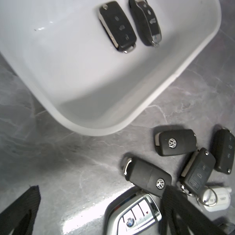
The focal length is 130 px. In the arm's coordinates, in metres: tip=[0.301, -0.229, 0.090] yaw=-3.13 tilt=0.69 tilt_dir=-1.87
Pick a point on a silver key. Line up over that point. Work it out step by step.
Silver key: pixel (134, 218)
Where the gripper would land: (90, 171)
Gap right in the picture ≈ 0.056 m
Gap up in the picture ≈ -0.057 m
Picture right, in the arm's axes = (cos(yaw), sin(yaw)) = (cos(-3.13), sin(-3.13)) = (-1.000, -0.012)
Picture up, in the arm's axes = (-sin(yaw), cos(yaw)) = (0.012, -1.000)
Move = gap right * picture right + gap up * picture up = 0.056 * (-1.000, -0.012) + (-0.057) * (0.012, -1.000) = (-0.057, 0.056) m
Goal = tip + move = (0.301, -0.229) + (-0.057, 0.056) = (0.244, -0.173) m
Distance to move = sqrt((-0.057)^2 + 0.056^2) = 0.080 m
Lined up before the move (within 0.02 m)? 0.080 >= 0.02, so no
